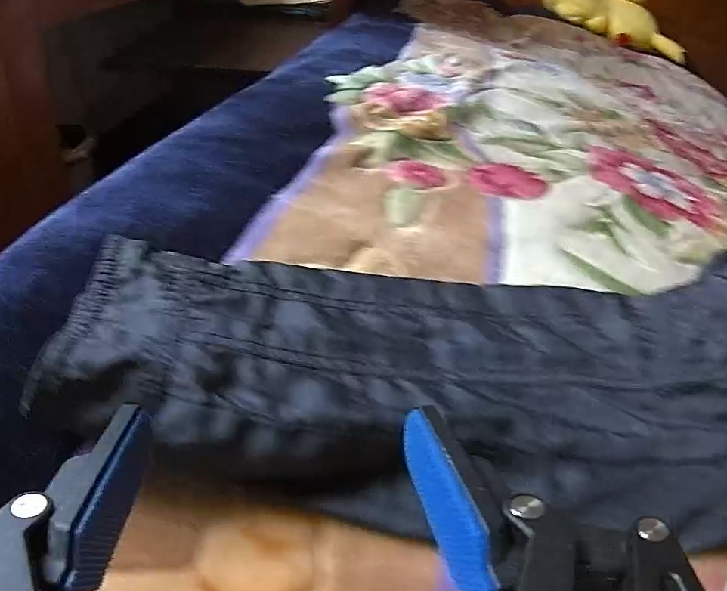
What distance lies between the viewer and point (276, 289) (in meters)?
0.213

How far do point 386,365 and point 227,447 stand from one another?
7.4 centimetres

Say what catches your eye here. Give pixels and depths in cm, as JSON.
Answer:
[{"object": "cuff", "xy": [106, 311], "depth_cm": 16.2}, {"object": "floral blanket", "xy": [553, 146], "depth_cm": 46.9}]

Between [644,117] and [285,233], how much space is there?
2.669 feet

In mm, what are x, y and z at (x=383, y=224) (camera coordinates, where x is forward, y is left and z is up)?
(295, -13, 45)

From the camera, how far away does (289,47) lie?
0.824 metres

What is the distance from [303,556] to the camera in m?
0.142

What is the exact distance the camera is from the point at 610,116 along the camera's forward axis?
64.5cm

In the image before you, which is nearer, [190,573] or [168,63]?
[190,573]

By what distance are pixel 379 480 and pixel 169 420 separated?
8.0 cm

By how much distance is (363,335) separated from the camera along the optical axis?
20.2cm

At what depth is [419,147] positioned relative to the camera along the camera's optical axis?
0.394 metres

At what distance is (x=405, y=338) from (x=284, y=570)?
110 millimetres

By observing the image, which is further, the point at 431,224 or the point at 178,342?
the point at 431,224

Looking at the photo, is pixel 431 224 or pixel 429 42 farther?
pixel 429 42

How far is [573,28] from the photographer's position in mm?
1098

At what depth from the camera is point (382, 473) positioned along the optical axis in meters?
0.167

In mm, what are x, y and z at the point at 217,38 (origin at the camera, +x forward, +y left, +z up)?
(896, 304, 583)
